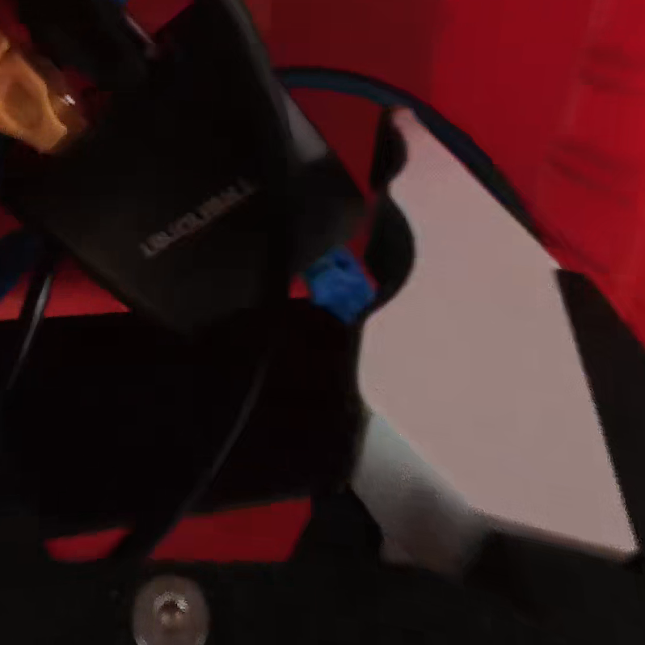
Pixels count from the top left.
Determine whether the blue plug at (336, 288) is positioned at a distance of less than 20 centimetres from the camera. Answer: yep
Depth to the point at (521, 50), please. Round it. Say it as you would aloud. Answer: eighteen centimetres
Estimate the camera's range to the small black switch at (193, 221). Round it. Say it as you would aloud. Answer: eleven centimetres
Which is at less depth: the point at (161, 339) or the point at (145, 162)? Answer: the point at (145, 162)
